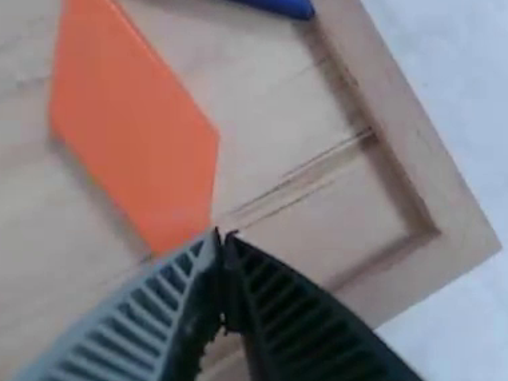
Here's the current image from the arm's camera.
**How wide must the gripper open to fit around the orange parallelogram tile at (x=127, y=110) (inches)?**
1.1 inches

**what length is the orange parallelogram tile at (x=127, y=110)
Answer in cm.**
5.1 centimeters

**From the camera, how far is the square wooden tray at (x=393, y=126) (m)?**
0.131 meters

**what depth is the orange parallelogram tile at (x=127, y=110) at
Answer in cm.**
12.5 centimeters

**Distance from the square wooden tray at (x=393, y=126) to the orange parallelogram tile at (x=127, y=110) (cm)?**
5.7 centimeters

